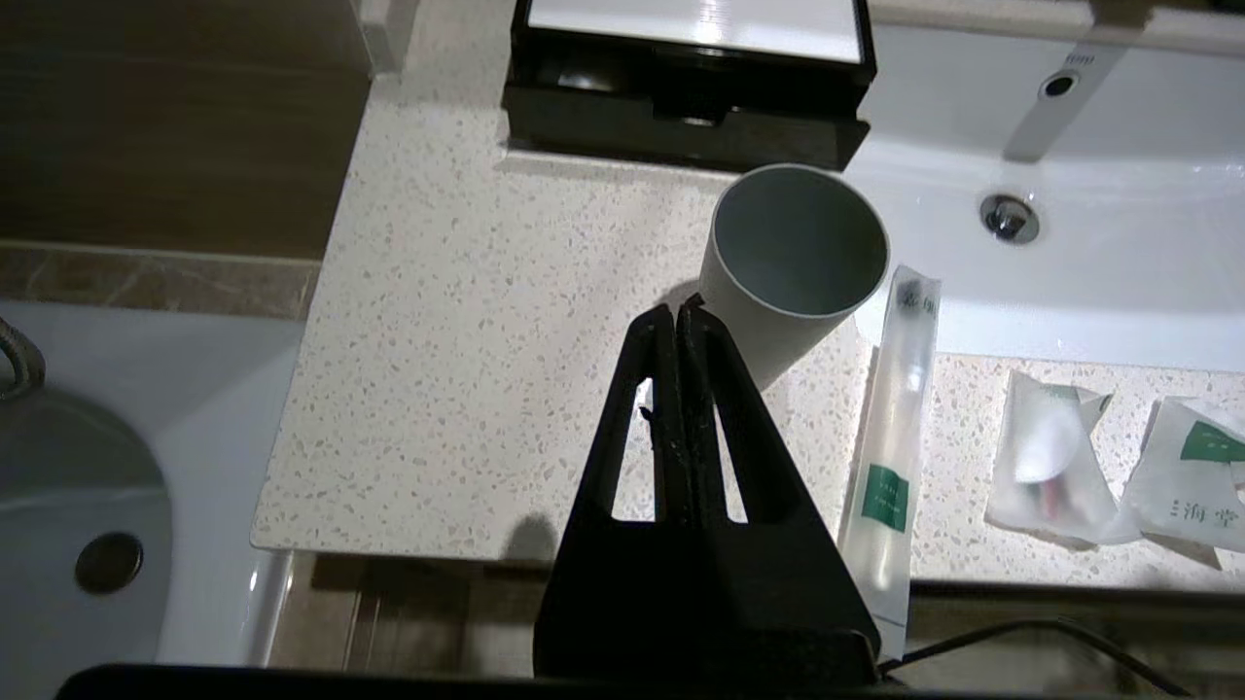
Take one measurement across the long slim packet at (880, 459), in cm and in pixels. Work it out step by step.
Actual span ≈ 3.7 cm
Edge pixels: (853, 456), (921, 464)
Span in the image = √((921 − 853)² + (464 − 456)²) = 68 px
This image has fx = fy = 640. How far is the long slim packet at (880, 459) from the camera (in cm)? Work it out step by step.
Depth = focal length × actual span ÷ span in the image = 640 × 3.7 ÷ 68 = 34.8 cm
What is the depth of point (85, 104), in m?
0.490
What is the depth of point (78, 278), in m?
0.641
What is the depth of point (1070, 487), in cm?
32.7
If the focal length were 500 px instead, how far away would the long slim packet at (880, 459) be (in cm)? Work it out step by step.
Depth = focal length × actual span ÷ span in the image = 500 × 3.7 ÷ 68 = 27.2 cm
